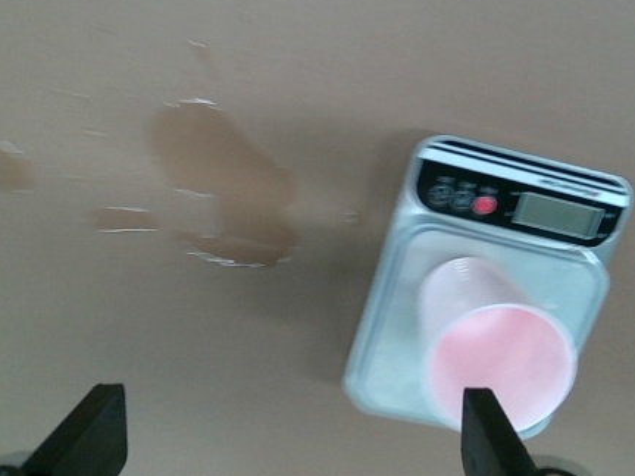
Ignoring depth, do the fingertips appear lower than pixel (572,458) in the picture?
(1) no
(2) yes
1
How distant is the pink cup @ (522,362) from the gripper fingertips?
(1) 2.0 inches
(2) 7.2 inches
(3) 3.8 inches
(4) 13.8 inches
2
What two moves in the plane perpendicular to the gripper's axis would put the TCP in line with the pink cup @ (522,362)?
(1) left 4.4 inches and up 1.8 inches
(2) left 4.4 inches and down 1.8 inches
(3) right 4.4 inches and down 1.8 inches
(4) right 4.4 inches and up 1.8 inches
3
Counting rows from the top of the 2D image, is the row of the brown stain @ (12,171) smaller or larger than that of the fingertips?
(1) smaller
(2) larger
1
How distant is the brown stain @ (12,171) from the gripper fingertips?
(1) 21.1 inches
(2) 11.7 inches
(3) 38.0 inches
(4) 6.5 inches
2
